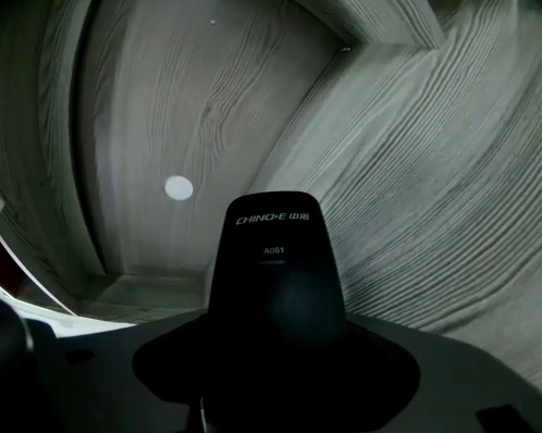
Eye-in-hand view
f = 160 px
Between the spot at pixel (317, 342) and the spot at pixel (147, 149), the one more in the foreground is the spot at pixel (317, 342).
The image puts the telephone seen at (273, 276) at a depth of 9 cm.
From the viewpoint of this photo, the spot at pixel (220, 90) is 17 cm away.
Of the spot at pixel (194, 238) and the spot at pixel (345, 173), the one in front from the camera's view is the spot at pixel (345, 173).
